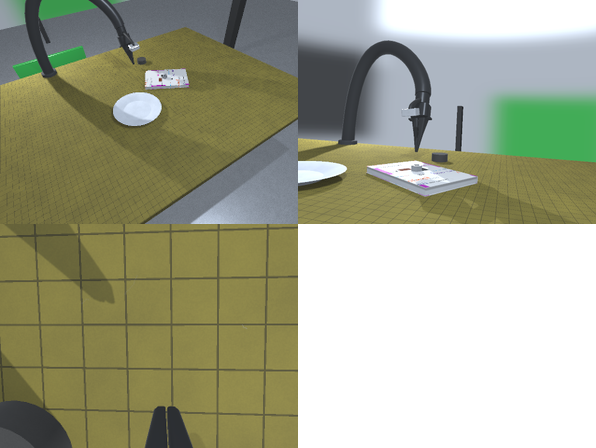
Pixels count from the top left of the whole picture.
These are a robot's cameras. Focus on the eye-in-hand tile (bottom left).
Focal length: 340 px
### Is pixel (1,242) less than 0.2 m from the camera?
yes

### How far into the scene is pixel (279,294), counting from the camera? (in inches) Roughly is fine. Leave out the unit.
6

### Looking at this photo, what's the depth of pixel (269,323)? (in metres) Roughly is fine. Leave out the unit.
0.15

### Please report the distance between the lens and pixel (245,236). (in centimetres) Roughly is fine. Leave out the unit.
14

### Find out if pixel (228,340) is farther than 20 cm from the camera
no

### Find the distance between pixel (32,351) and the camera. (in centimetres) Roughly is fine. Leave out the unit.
16

